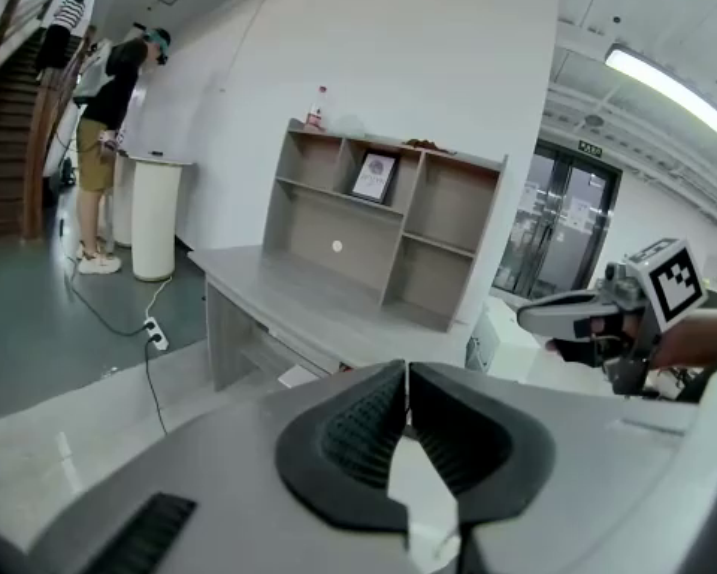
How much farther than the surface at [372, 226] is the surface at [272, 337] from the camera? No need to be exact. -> 245 millimeters
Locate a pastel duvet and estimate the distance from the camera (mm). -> Not in this picture
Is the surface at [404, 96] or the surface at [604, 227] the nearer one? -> The surface at [404, 96]
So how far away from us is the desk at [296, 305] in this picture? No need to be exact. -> 695 millimeters
